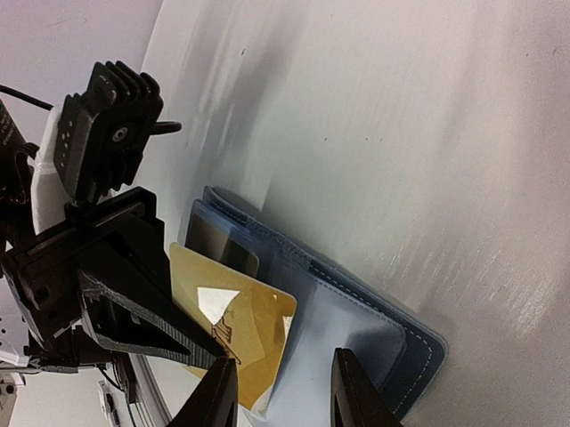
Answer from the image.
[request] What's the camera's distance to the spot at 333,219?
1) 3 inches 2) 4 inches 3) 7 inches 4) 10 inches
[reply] 2
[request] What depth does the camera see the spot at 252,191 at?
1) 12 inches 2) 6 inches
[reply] 2
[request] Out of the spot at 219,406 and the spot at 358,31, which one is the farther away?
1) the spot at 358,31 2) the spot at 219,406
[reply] 1
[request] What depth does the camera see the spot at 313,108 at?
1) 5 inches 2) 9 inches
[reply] 1
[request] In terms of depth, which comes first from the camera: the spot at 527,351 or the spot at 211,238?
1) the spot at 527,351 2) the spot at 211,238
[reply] 1
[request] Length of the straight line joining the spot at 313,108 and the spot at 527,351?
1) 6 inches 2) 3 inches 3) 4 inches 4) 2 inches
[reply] 3
